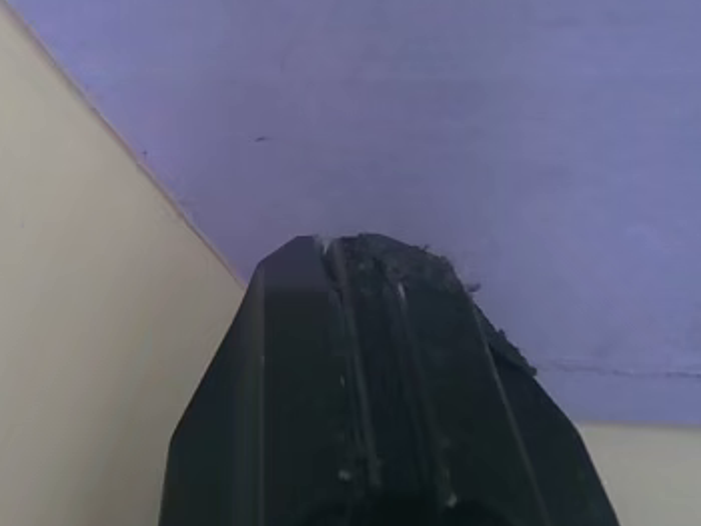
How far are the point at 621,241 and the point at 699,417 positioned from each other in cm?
2.2

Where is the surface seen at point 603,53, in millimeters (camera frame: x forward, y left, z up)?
(112, -36, 30)

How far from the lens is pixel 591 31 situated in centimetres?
11.4

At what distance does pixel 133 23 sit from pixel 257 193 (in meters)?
0.034

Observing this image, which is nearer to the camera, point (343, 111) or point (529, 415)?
point (529, 415)

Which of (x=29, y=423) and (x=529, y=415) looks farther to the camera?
(x=29, y=423)

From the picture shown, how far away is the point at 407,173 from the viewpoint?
10.4cm

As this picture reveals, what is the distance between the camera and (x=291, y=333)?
0.068 meters

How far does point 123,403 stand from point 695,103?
86 millimetres

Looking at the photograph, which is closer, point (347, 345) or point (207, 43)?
point (347, 345)

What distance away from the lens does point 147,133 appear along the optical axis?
10.6 cm

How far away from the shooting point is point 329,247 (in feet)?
0.275

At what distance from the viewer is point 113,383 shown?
0.096 meters

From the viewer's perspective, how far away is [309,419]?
0.201 feet

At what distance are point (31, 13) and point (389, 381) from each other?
8.4cm

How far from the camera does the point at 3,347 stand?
0.098 metres

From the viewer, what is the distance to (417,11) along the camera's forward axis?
4.43 inches

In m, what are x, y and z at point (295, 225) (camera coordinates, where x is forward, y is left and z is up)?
(0.101, 0.007, 0.005)

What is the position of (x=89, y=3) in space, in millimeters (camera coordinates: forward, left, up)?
(112, 39, 39)
